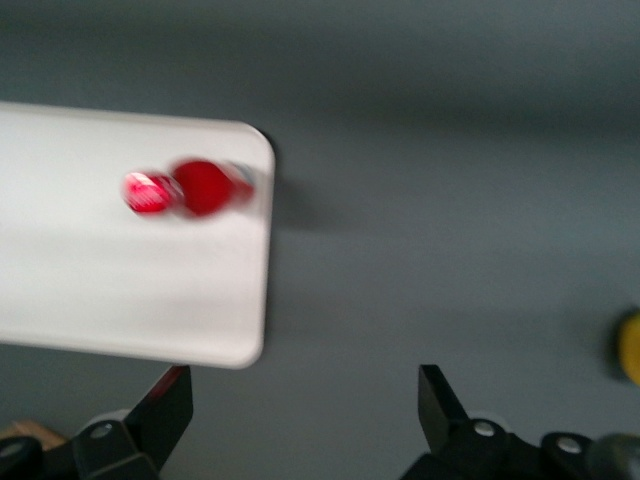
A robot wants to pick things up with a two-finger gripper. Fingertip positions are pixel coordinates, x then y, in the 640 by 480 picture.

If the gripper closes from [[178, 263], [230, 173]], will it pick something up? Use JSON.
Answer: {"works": false, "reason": "misses"}

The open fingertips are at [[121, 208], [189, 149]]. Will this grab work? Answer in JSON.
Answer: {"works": true}

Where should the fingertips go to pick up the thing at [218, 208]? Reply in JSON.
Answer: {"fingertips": [[177, 155], [188, 227]]}

